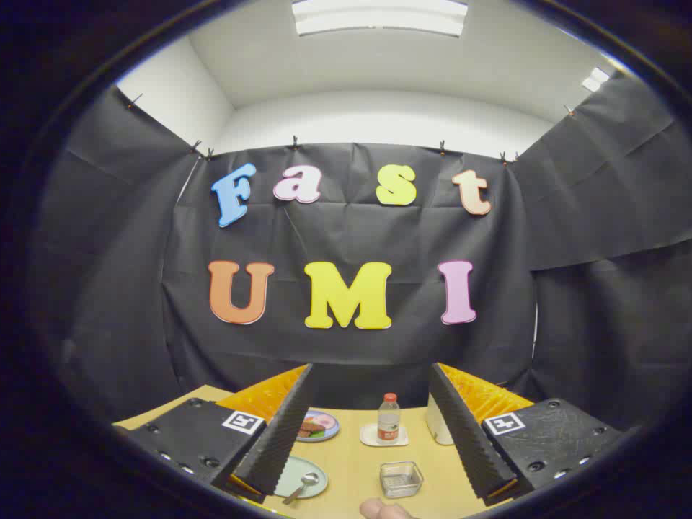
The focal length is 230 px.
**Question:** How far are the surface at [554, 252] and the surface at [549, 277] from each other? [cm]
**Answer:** around 12.3 centimetres

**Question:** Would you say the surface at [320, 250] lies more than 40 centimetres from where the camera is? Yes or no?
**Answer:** yes

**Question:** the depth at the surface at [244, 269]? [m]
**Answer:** around 0.958 metres

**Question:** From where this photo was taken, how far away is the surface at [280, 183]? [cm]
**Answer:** around 106.5 centimetres

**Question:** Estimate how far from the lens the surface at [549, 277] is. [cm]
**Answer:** around 66.1 centimetres

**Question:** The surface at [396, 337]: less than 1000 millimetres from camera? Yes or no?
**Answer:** yes

